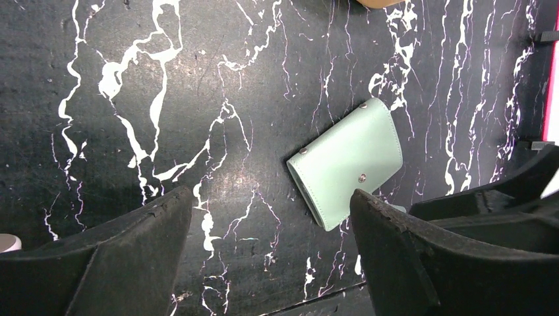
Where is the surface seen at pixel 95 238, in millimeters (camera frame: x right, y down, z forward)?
(-51, 22, 80)

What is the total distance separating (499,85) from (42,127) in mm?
495

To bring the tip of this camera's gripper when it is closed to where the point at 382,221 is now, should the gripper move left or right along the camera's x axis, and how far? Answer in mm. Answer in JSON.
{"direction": "right", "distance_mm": 42}

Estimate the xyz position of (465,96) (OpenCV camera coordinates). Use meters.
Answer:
(0.233, -0.079, 0.344)

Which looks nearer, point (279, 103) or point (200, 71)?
point (200, 71)

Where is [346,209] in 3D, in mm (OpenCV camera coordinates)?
(64, 43, 252)

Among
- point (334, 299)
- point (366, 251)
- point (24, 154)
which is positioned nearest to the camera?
point (366, 251)

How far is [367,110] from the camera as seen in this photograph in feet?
0.806

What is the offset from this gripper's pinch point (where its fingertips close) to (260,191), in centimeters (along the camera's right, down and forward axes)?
(-0.9, 0.6, 7.4)

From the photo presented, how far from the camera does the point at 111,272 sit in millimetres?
77

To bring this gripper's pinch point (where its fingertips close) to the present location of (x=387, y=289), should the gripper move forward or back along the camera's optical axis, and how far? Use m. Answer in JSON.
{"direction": "back", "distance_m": 0.049}

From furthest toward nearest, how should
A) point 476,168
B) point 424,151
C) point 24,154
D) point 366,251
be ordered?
point 476,168, point 424,151, point 24,154, point 366,251

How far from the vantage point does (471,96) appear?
352 millimetres

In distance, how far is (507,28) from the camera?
0.370 meters

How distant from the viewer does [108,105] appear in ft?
0.537

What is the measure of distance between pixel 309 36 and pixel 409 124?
15.0 cm

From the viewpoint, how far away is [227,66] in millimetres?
194

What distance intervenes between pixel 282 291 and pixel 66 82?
0.726ft

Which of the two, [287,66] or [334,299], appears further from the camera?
[334,299]

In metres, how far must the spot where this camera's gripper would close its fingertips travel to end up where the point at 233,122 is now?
0.075

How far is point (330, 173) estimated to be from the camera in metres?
0.234

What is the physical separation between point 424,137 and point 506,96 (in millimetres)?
188

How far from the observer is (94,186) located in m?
0.166

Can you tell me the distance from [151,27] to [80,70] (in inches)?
1.83

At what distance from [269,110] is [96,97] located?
11.2 centimetres

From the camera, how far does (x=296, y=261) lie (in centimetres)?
25.3

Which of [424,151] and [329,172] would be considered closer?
[329,172]
